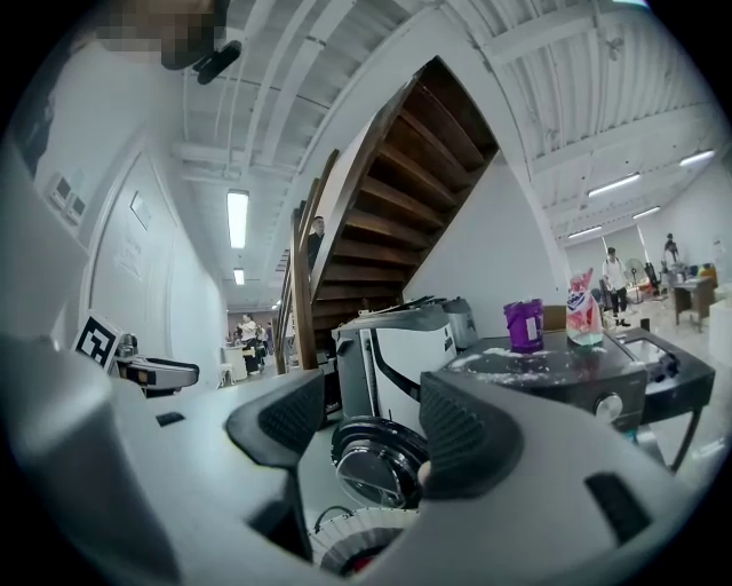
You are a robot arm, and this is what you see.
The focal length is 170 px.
From the lens, the surface at x=366, y=348 is about 0.88 m away.
From where the picture was taken, the surface at x=460, y=137 is about 1.06 m away.
The surface at x=466, y=180 is at a depth of 1.45 m.
The surface at x=415, y=356 is at a depth of 0.74 m.
Between the surface at x=518, y=292 and the surface at x=419, y=260, the greater distance from the camera belongs to the surface at x=419, y=260.
Measured point to point, the surface at x=415, y=356 and the surface at x=419, y=260 are 1.54 m apart.
Measured point to point, the surface at x=466, y=180 and the surface at x=460, y=137 are 0.47 m apart.
Along the camera's viewing axis, the surface at x=472, y=253 is 1.60 m out.
